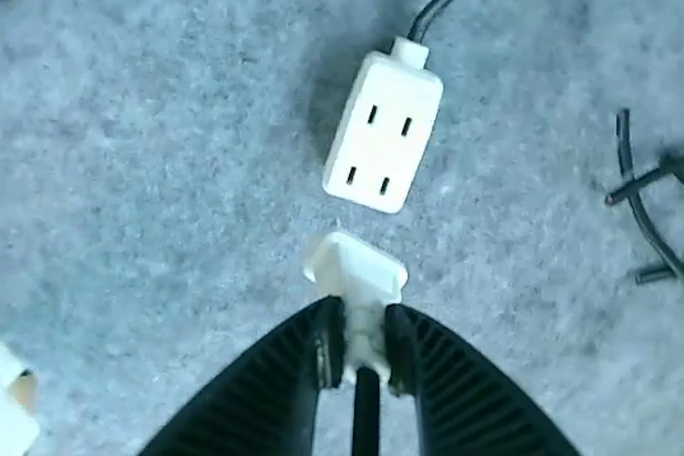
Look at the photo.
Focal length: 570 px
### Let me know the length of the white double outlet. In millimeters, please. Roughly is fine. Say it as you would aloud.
Fifty-seven millimetres

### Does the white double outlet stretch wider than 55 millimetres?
Nope

